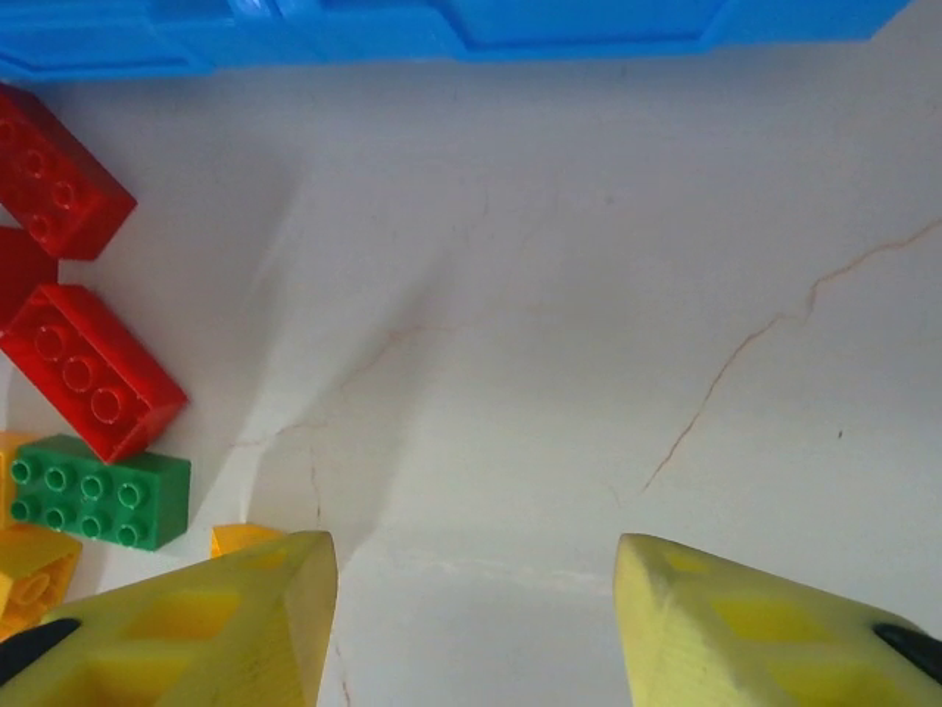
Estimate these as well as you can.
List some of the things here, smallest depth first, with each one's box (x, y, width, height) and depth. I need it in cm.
1. red toy brick: [0, 85, 135, 174]; 20.7 cm
2. green toy brick: [10, 435, 180, 116]; 21.0 cm
3. red toy brick: [0, 284, 187, 178]; 21.1 cm

